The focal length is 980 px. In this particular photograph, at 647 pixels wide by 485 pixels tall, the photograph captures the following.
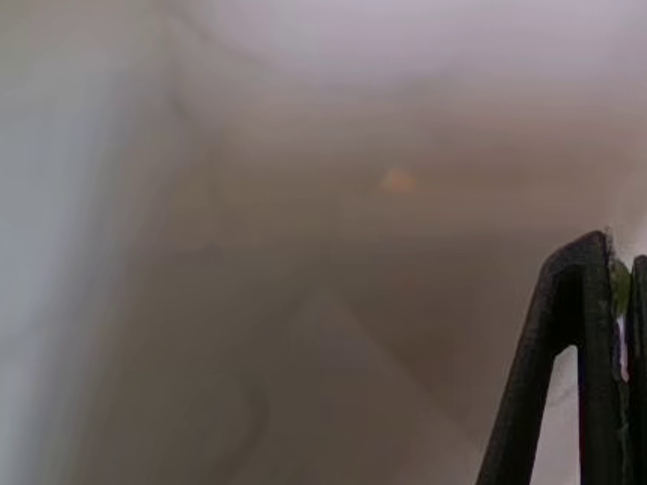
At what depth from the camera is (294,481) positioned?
41.6cm

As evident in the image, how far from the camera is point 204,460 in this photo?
37.7 cm

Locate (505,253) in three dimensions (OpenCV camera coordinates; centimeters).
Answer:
(7.7, 0.5, 40.8)

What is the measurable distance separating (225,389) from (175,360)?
28mm

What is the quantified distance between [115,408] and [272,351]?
0.189 feet

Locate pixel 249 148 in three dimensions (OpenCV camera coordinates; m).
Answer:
(-0.020, -0.028, 0.305)

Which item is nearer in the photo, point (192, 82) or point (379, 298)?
point (192, 82)

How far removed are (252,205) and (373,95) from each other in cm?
5.1

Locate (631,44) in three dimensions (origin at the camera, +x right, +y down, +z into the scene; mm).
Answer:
(117, -76, 365)

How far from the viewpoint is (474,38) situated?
31.4 centimetres

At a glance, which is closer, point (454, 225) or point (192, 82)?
point (192, 82)

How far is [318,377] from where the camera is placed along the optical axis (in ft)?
1.272

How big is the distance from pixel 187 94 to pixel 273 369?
0.417 feet

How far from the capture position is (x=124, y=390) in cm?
33.6

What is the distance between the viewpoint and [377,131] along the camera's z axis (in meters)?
0.325

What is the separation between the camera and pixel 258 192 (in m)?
0.317

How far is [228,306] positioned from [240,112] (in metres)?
0.076

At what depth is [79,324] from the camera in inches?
12.18

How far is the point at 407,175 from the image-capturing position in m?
0.347

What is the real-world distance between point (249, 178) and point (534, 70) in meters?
0.110
